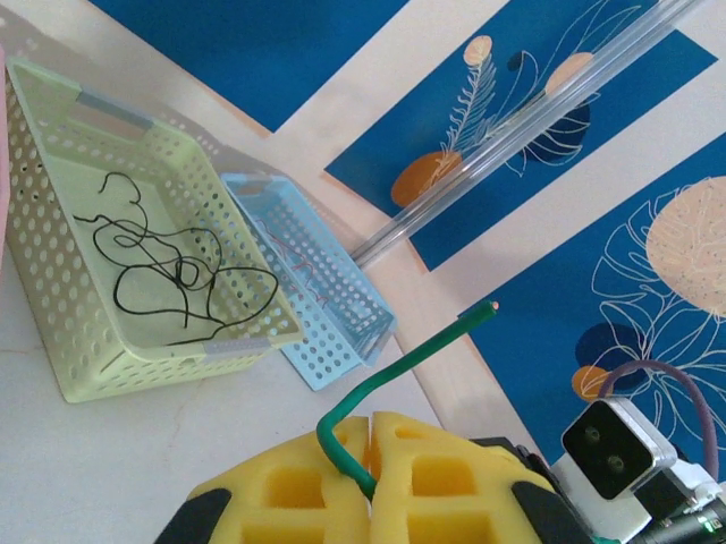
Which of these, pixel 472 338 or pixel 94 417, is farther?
pixel 472 338

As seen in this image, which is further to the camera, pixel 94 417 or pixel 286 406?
pixel 286 406

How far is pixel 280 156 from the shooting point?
69.5cm

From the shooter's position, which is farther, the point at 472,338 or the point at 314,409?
the point at 472,338

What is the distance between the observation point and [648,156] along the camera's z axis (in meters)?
0.764

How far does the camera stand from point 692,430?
0.640 metres

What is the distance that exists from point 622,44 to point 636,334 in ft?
1.677

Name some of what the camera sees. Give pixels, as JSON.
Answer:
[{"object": "green cable", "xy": [411, 357]}]

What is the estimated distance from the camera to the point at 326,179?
2.560 ft

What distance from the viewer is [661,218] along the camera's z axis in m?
0.732

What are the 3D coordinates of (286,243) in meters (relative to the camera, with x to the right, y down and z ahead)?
(-0.126, -0.046, 0.728)

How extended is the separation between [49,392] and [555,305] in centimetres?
73.5

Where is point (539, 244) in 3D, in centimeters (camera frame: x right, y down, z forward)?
(32.6, -5.1, 82.6)

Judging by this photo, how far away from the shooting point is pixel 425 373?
2.865 feet

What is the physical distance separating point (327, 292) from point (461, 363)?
303 millimetres

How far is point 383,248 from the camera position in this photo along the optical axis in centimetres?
98.4

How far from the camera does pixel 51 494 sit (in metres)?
0.268

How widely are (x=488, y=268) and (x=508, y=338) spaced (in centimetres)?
14.1
